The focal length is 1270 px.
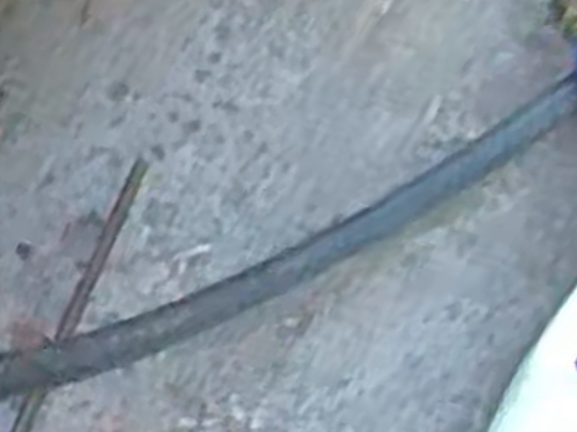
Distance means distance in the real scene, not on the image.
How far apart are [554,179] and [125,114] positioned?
0.277 meters

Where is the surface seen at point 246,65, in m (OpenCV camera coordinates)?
(-0.028, -0.100, 0.849)

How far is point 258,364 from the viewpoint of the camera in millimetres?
735

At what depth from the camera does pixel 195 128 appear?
0.820 meters

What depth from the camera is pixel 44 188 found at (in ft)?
2.617

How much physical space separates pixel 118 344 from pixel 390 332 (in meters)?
0.207

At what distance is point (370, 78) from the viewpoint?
841mm

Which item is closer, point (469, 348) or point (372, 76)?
point (469, 348)

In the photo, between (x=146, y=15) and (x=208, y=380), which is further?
(x=146, y=15)

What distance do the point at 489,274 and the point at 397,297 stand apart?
58 millimetres

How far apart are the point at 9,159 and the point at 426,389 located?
0.997ft

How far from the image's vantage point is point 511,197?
2.567ft

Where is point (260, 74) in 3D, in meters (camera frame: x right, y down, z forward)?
(-0.019, -0.094, 0.845)

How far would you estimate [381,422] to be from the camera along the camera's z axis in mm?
712

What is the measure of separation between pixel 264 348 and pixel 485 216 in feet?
0.524

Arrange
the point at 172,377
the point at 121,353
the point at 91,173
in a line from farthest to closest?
the point at 91,173, the point at 172,377, the point at 121,353

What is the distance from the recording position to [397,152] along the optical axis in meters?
0.809

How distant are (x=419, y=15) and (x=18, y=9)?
27.5 cm

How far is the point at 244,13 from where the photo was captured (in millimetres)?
872

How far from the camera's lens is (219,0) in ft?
2.883

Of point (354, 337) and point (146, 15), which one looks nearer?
point (354, 337)

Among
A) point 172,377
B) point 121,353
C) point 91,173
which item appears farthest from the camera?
point 91,173

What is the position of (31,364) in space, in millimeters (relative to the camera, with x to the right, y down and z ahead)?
(-109, 63, 535)
